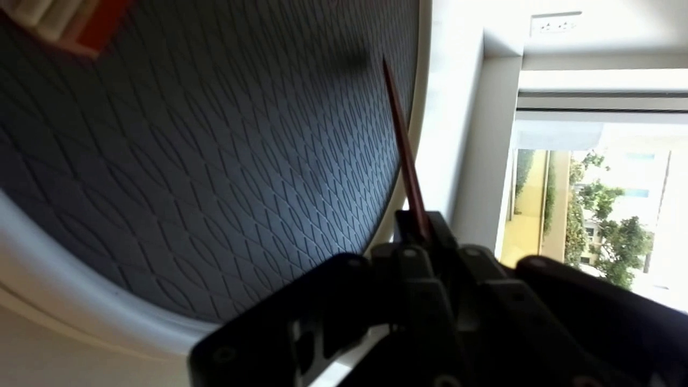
deeper of the surface at (49, 343) and the surface at (242, 83): the surface at (242, 83)
farther from lens, the surface at (440, 167) or the surface at (365, 172): the surface at (440, 167)
range to the surface at (376, 135): 34.6 centimeters
farther target (the surface at (154, 263), the surface at (449, 110)): the surface at (449, 110)
